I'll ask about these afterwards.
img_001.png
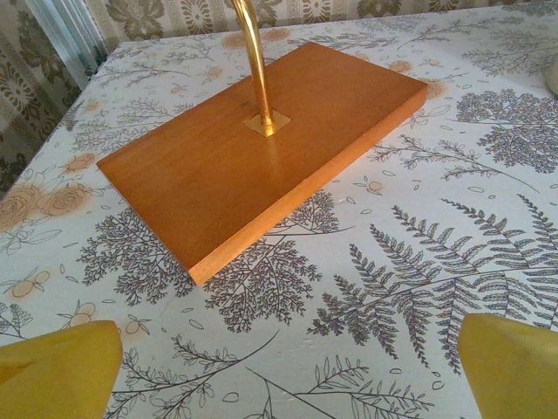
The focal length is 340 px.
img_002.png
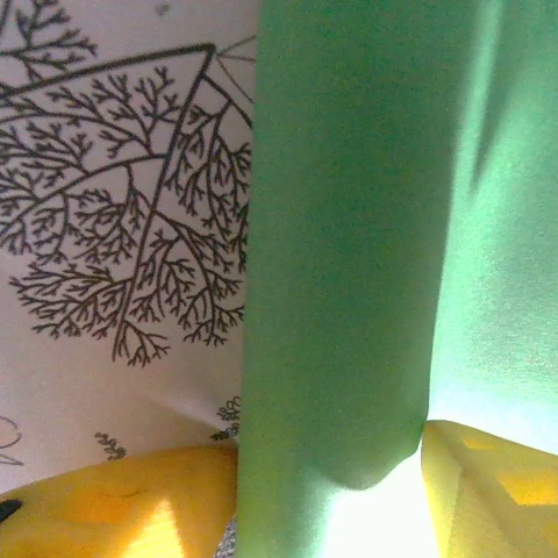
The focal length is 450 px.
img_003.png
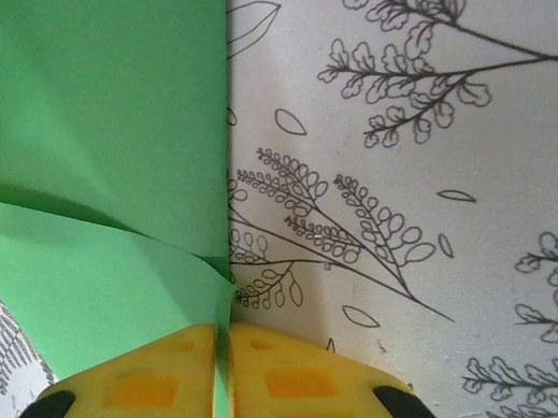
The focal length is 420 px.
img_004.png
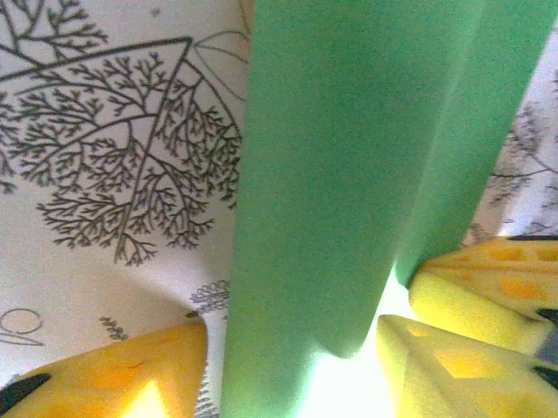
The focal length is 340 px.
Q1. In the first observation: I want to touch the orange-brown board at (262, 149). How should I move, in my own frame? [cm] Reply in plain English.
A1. The arm brings its fingertips to the orange-brown board at (262, 149) by translating the gripper 1.6 cm left, 0.9 cm up and 15.3 cm forward.

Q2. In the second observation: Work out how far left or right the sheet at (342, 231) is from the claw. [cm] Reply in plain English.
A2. In the left-right direction, the sheet at (342, 231) is displaced from the claw by 0.3 cm right.

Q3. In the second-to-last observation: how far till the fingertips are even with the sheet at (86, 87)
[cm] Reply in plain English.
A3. The along-axis distance from the fingertips to the sheet at (86, 87) works out to 3.2 cm.

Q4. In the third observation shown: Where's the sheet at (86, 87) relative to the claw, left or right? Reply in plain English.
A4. Relative to my fingers, the sheet at (86, 87) is on my left.

